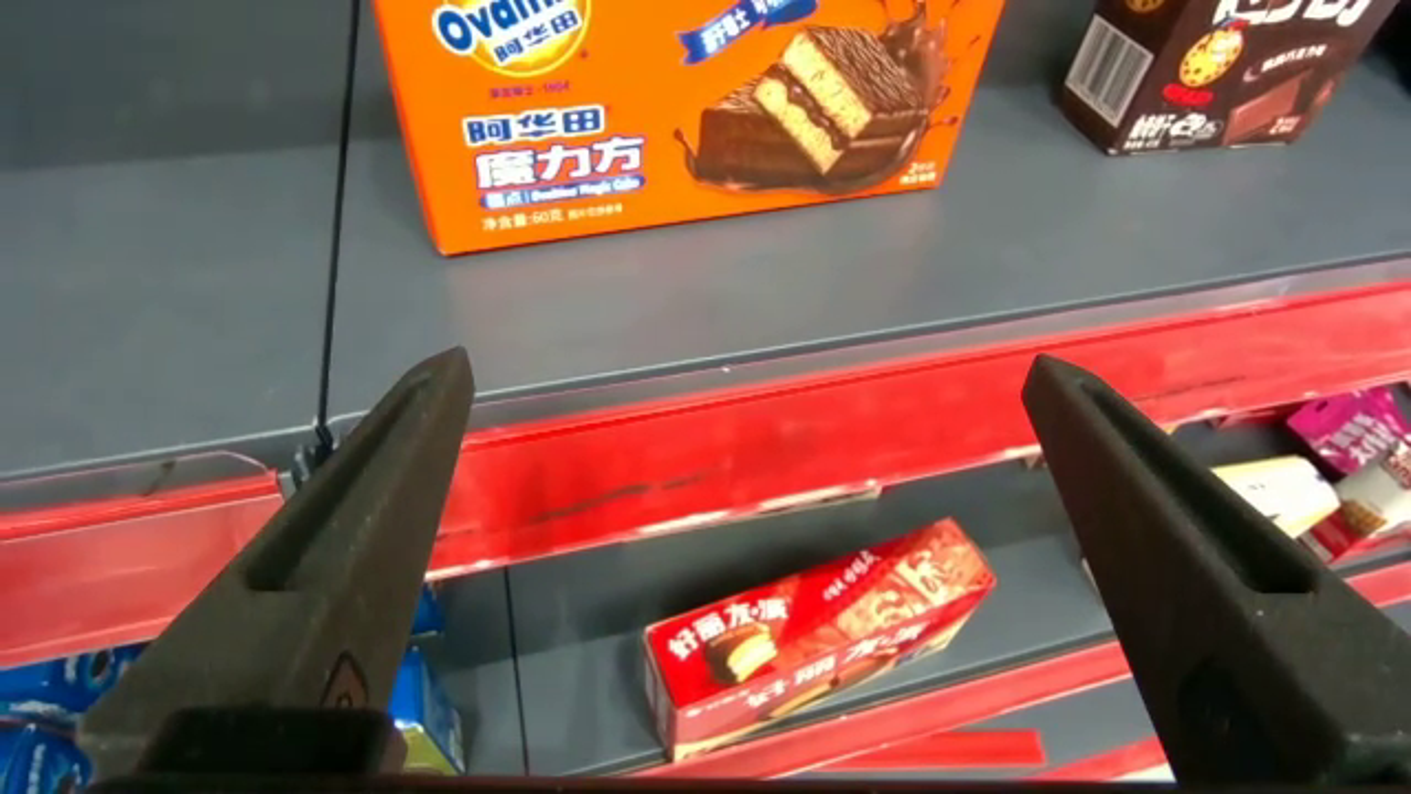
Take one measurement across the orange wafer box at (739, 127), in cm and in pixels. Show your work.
Real span ≈ 17.7 cm
Edges: (402, 127), (960, 127)
Span in pixels = 960 − 402 = 558 px
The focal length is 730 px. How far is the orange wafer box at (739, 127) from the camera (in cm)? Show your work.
Distance from the camera = focal length × real span / span in pixels = 730 × 17.7 / 558 = 23.2 cm
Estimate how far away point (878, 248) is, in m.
0.244
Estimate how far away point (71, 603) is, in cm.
18.7
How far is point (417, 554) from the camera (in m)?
0.098
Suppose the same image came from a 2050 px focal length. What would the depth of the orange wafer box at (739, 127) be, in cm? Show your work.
Distance from the camera = focal length × real span / span in pixels = 2050 × 17.7 / 558 = 65.0 cm
